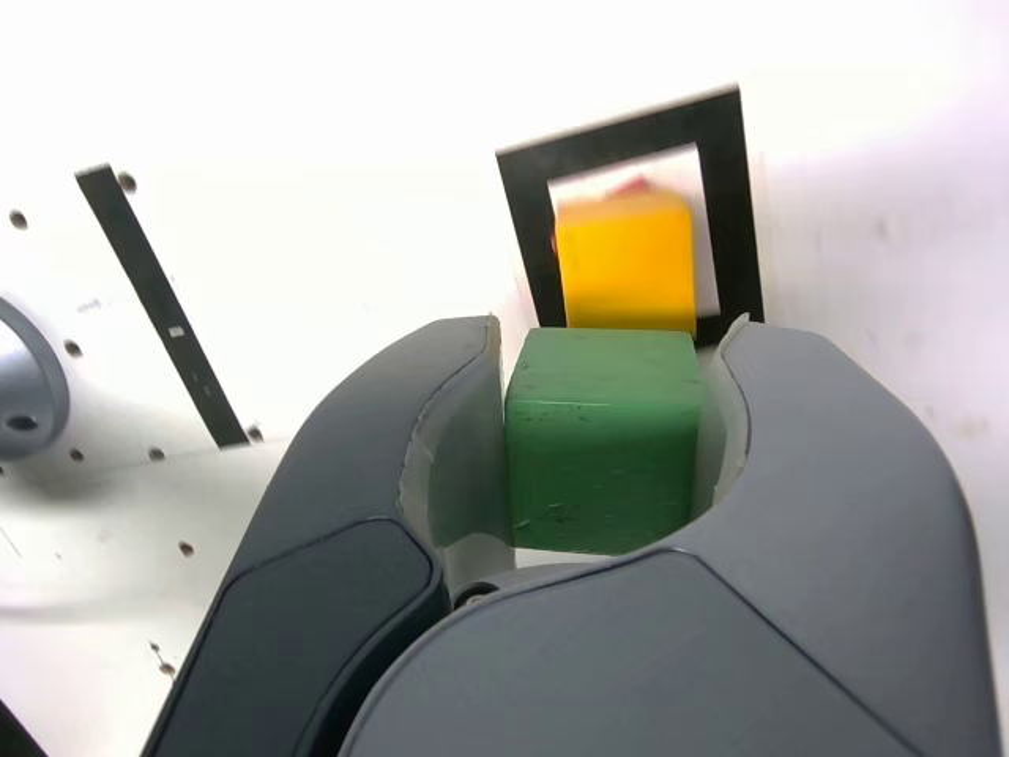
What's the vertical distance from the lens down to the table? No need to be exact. The camera is at 27 cm.
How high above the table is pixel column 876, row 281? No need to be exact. It's 0 cm up.
